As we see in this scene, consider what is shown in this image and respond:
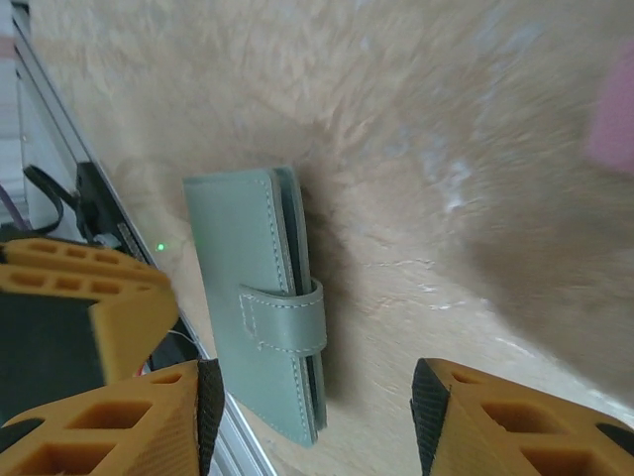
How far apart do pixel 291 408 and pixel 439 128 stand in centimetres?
11.1

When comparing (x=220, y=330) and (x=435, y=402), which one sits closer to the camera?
(x=435, y=402)

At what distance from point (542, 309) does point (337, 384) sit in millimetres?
89

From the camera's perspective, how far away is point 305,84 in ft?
0.45

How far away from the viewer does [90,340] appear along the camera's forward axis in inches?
5.00

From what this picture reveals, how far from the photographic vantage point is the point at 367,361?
5.68 inches

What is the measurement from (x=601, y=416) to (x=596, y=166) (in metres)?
0.05

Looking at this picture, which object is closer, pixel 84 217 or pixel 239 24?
pixel 239 24

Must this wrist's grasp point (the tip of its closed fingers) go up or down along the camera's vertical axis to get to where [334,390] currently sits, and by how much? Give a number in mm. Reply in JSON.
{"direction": "down", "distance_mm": 30}

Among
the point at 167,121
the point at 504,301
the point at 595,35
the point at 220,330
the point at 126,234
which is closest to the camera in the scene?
the point at 595,35

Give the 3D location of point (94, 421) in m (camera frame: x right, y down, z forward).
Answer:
(-0.039, 0.033, 0.068)

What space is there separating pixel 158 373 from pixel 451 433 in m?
0.06

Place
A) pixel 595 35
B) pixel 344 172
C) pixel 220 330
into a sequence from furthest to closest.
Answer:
pixel 220 330, pixel 344 172, pixel 595 35

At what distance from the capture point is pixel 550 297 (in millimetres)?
95

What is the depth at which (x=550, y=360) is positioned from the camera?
98 millimetres

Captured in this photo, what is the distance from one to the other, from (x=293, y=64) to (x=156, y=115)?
0.385ft

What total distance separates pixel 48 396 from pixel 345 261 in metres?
0.11

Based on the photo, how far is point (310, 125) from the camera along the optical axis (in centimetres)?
13.8

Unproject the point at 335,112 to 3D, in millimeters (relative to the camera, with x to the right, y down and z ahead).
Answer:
(7, -41, 129)

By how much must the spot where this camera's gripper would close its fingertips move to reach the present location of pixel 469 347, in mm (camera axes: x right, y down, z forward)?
(44, -1, 20)

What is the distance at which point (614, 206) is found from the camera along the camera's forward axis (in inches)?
3.22

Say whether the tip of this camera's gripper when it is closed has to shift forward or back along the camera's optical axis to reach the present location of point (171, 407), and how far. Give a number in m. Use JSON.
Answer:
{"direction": "back", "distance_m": 0.027}

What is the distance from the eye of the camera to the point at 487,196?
0.10m

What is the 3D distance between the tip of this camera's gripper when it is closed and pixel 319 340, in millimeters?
43

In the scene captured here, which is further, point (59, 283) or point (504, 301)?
point (59, 283)

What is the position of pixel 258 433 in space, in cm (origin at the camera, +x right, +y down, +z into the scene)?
(-3.2, 11.1, 21.8)

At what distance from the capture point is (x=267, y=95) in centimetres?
15.1
